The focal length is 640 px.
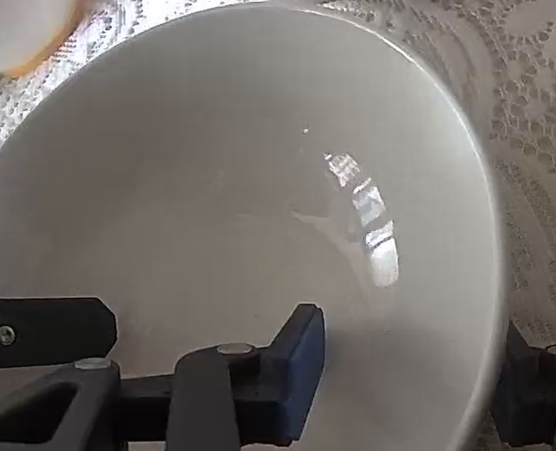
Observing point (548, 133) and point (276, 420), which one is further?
point (548, 133)

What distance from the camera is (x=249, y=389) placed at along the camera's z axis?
0.10 m

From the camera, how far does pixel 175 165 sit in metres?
0.18

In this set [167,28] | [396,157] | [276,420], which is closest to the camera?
[276,420]

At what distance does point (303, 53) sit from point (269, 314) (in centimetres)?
6.6

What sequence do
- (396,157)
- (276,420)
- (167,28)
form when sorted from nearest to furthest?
1. (276,420)
2. (396,157)
3. (167,28)

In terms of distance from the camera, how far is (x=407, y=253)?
0.14 m

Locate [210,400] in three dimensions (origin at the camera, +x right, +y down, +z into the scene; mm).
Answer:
(-9, 23, 83)

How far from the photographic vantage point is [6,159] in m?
0.17

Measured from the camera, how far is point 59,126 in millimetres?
175

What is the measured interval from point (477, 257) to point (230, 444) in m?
0.06

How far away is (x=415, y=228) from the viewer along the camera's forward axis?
0.14 metres

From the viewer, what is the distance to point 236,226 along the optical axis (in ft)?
0.58

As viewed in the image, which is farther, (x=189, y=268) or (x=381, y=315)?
(x=189, y=268)

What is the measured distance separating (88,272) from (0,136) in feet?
0.54

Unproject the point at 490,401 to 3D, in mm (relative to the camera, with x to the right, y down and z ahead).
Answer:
(32, 28, 94)

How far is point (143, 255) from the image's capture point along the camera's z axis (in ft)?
0.60

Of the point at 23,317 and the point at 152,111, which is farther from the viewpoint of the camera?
the point at 152,111

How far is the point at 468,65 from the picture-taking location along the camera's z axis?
20.9 cm

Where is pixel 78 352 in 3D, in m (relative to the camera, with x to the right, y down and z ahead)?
(-0.054, 0.034, 0.165)

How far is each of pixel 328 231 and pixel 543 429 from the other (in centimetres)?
8.7

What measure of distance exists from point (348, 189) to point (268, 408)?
7.7cm
